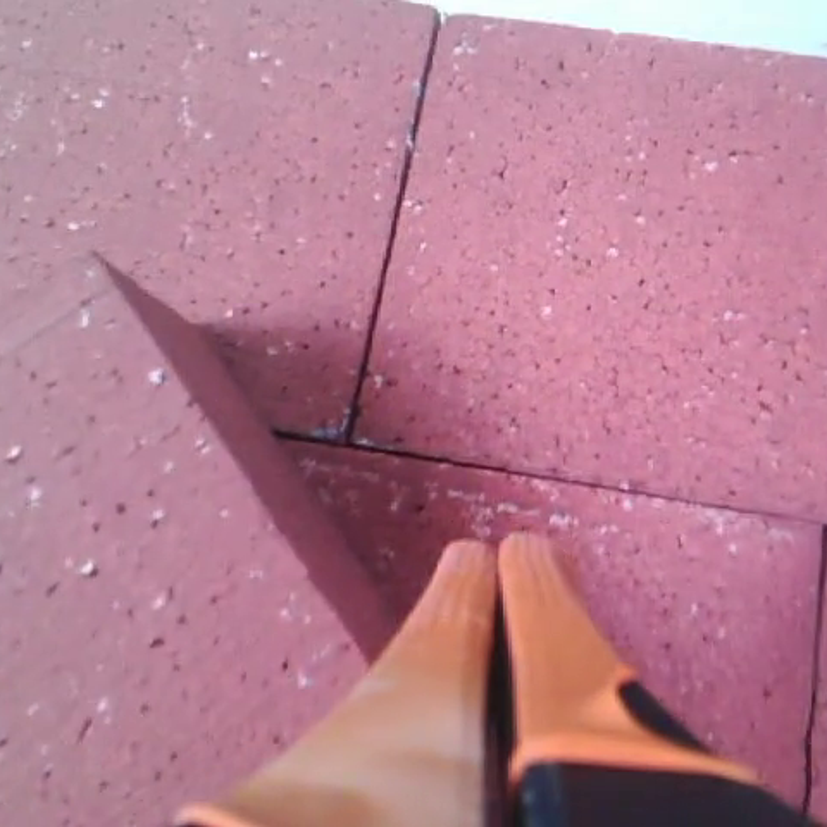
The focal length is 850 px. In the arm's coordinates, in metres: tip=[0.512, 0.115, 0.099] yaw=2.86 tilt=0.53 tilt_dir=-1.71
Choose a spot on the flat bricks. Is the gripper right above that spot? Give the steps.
Flat bricks: at (733, 293)
Where the gripper would land: (522, 573)
Gap right in the picture: about 0.050 m
Gap up in the picture: about 0.066 m
Picture right, in the arm's axes = (cos(yaw), sin(yaw)) = (cos(2.86), sin(2.86)) = (-0.961, 0.278)
Picture up, in the arm's axes = (-sin(yaw), cos(yaw)) = (-0.278, -0.961)
Move = gap right * picture right + gap up * picture up = 0.050 * (-0.961, 0.278) + 0.066 * (-0.278, -0.961) = (-0.066, -0.050) m
Goal = tip + move = (0.512, 0.115) + (-0.066, -0.050) = (0.446, 0.065) m
Distance to move = sqrt((-0.066)^2 + (-0.050)^2) = 0.083 m
Lined up (within 0.02 m)? 0.083 >= 0.02, so no
